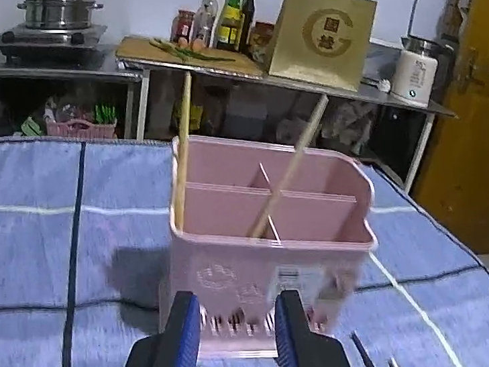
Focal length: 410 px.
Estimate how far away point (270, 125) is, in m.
1.652
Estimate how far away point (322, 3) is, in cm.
111.9
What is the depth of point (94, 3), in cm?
117.9
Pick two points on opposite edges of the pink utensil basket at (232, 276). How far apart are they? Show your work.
Physical size ≈ 17.2 cm
Edges: (258, 355), (282, 145)
Apparent size = √((282 - 258)² + (355 - 145)²) = 211 px
